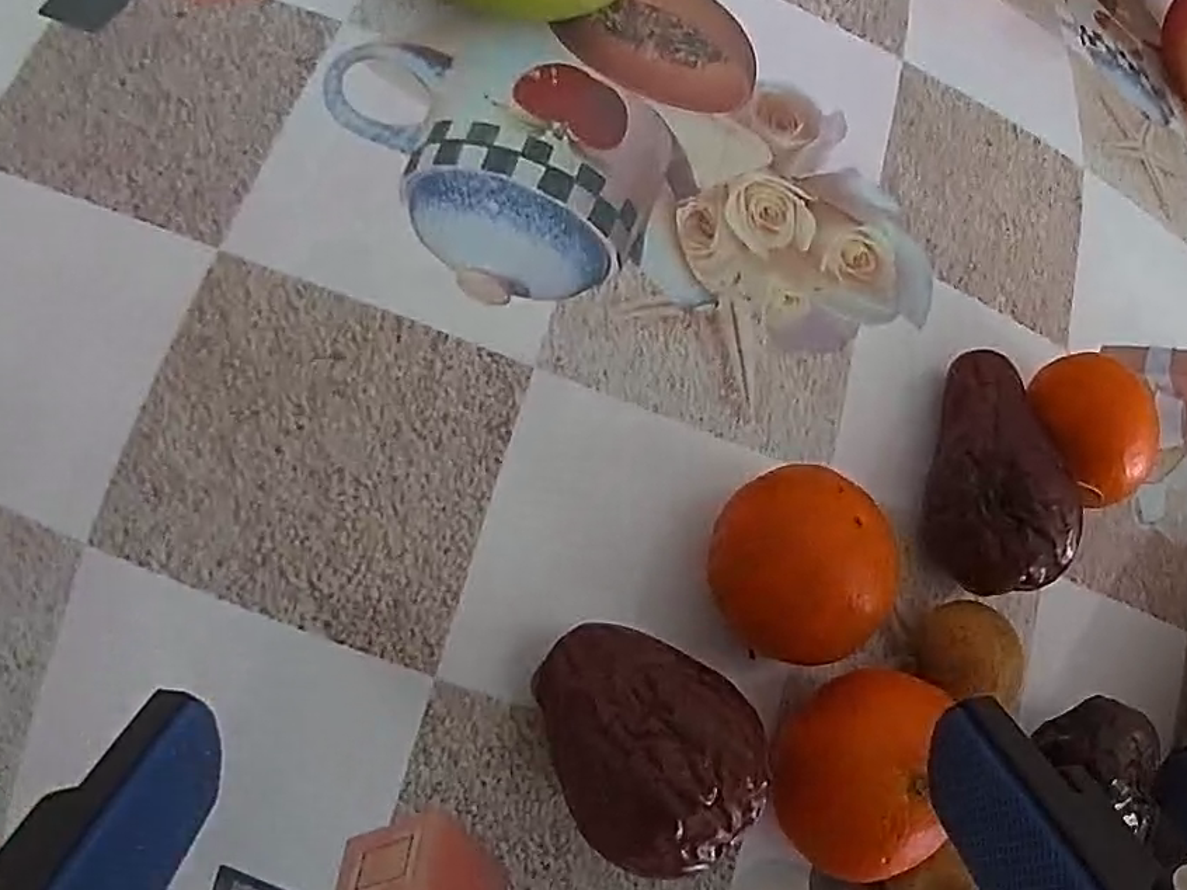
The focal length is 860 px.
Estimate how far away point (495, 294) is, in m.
0.171
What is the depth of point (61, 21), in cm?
15.7
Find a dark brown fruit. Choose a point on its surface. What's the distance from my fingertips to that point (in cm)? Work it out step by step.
Where the fingertips would meet: pixel (567, 671), depth ≈ 13.1 cm
Dark brown fruit: pixel (660, 747), depth ≈ 12.7 cm
Forward = object depth - fingertip depth = 12.7 - 13.1 = -0.4 cm
Right of the fingertips ≈ 1.4 cm
Down from the fingertips ≈ 1.2 cm
Straight-line distance = √(forward² + right² + down²) = √((-0.4)² + 1.4² + 1.2²) = 1.9 cm
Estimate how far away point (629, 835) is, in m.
0.127
